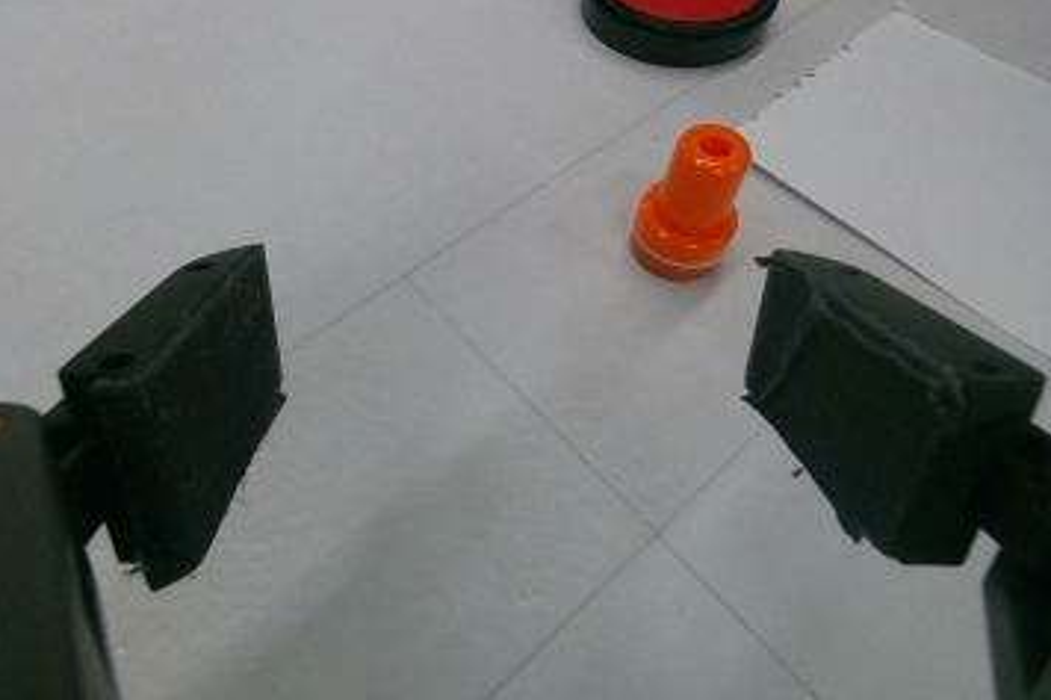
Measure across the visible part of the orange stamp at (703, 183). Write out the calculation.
True span: about 4.0 cm
Edges: (658, 275), (732, 127)
Span in the image = sqrt((732 - 658)^2 + (275 - 127)^2) = 165 px
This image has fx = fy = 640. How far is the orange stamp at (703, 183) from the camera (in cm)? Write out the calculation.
Distance = focal length * true span / span in the image = 640 * 4.0 / 165 = 15.5 cm
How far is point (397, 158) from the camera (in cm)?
19.5
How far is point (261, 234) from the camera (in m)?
0.179
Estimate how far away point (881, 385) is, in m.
0.076
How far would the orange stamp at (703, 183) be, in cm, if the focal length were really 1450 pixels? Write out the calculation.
Distance = focal length * true span / span in the image = 1450 * 4.0 / 165 = 35.2 cm
